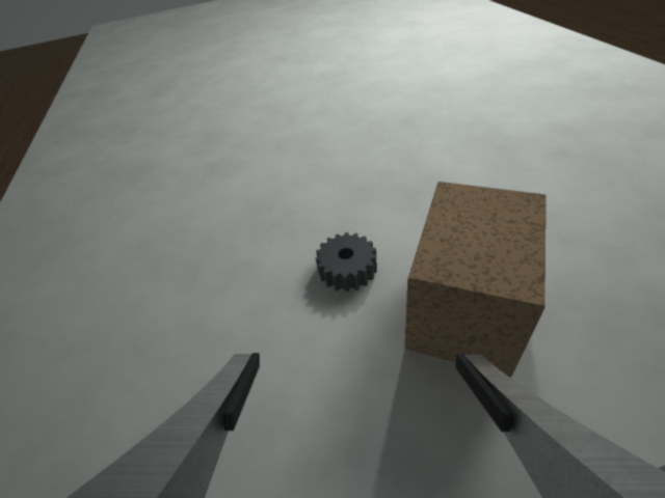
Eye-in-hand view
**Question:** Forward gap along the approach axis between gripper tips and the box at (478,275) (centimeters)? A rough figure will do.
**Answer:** about 6 cm

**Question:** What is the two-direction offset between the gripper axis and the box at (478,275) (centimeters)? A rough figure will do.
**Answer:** right: 7 cm and up: 2 cm

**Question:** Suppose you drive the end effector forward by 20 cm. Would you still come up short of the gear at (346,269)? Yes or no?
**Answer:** no

